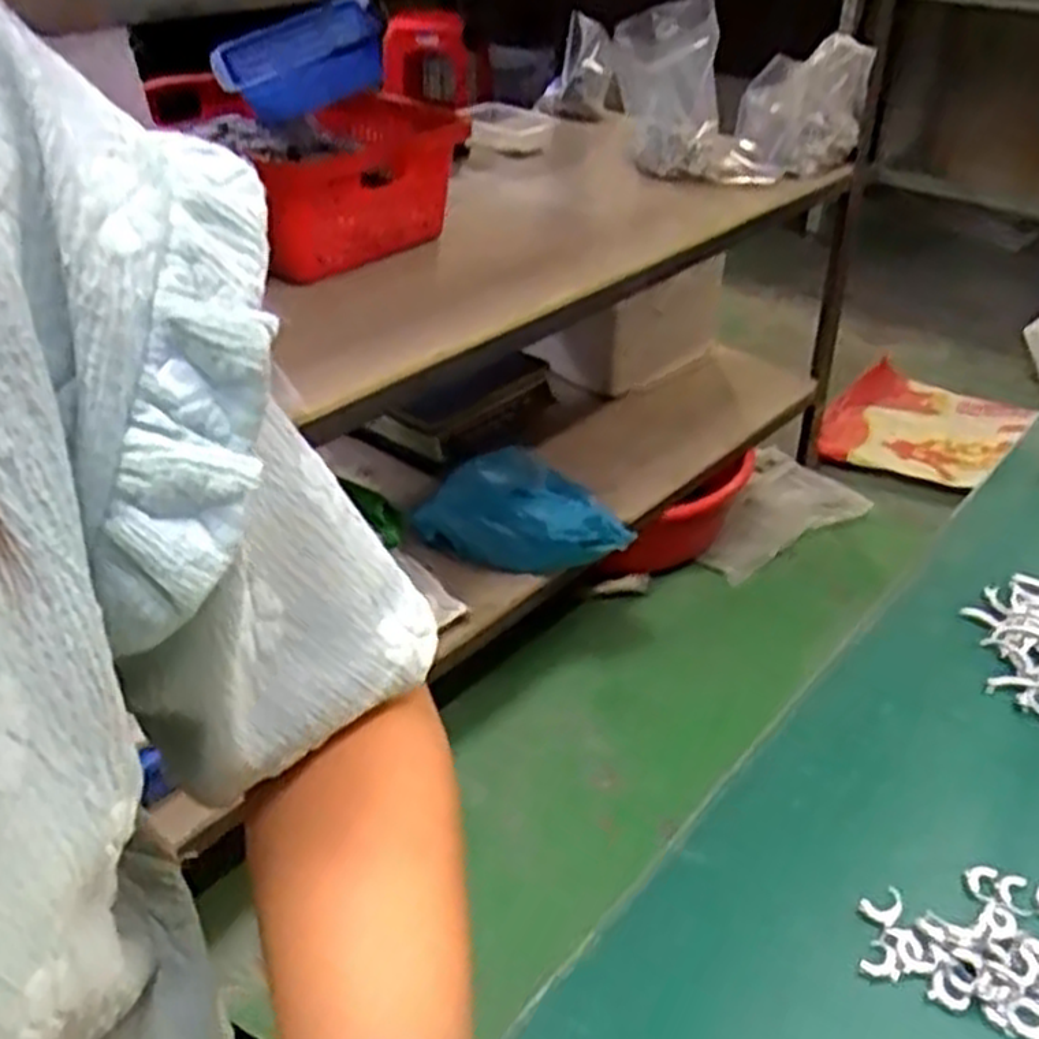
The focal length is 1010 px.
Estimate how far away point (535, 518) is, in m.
1.315
